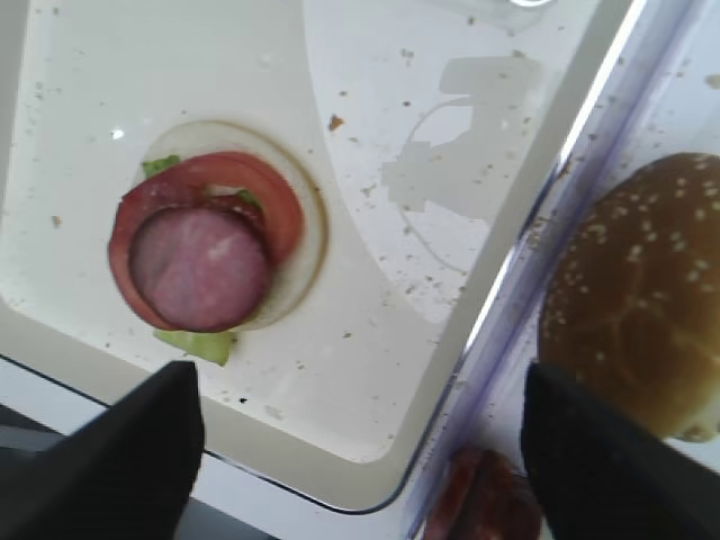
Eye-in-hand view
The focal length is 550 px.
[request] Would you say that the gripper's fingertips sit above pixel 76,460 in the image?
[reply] Yes
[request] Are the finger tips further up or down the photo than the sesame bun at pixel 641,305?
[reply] Down
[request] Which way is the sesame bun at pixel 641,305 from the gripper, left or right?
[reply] Right
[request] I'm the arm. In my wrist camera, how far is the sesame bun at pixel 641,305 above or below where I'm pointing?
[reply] 10 millimeters up
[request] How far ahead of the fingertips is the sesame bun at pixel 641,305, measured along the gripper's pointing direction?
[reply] 28 millimeters
